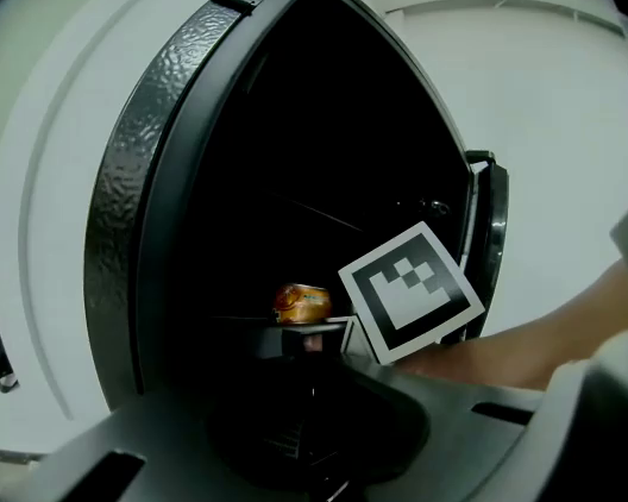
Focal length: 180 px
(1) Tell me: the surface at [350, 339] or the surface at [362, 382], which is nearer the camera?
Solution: the surface at [362, 382]
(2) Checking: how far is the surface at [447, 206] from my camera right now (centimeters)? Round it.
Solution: roughly 25 cm
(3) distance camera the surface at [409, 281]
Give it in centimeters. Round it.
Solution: roughly 8 cm
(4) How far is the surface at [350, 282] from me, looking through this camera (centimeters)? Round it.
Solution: roughly 10 cm
